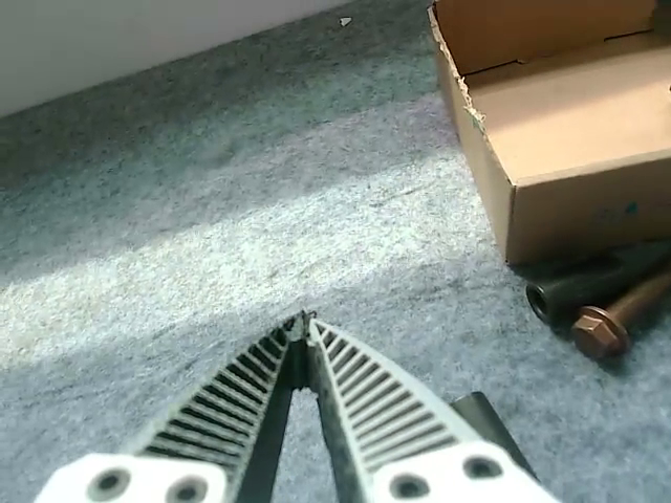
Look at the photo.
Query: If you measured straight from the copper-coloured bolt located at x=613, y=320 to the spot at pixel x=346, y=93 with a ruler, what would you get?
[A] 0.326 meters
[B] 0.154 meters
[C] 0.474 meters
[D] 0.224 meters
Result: [D] 0.224 meters
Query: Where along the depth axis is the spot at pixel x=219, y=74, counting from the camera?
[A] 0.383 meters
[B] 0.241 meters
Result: [A] 0.383 meters
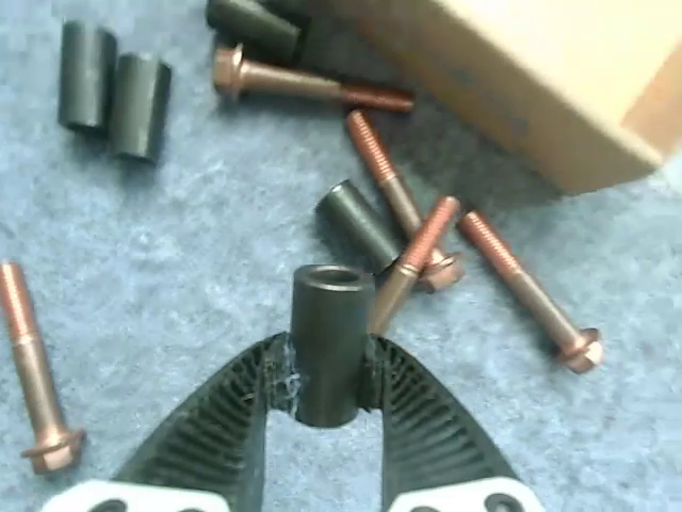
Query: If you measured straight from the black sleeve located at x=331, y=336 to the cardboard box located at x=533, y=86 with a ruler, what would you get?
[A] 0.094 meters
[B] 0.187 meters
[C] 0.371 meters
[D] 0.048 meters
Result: [A] 0.094 meters
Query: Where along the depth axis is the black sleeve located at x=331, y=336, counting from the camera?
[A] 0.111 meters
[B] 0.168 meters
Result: [A] 0.111 meters
